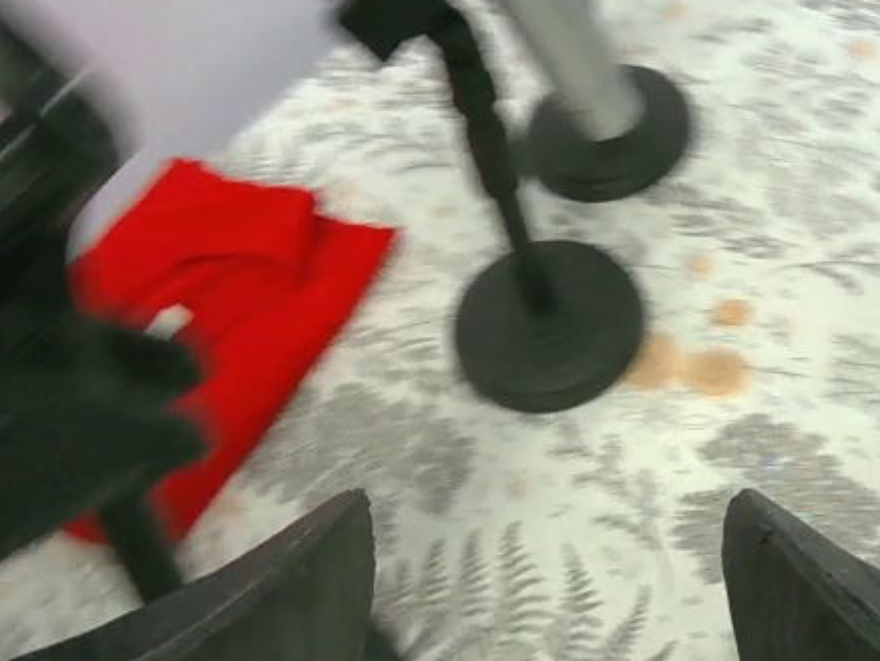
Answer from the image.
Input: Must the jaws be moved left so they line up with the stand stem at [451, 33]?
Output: yes
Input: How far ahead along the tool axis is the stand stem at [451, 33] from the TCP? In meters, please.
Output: 0.229
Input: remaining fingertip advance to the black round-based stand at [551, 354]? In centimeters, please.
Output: 22.6
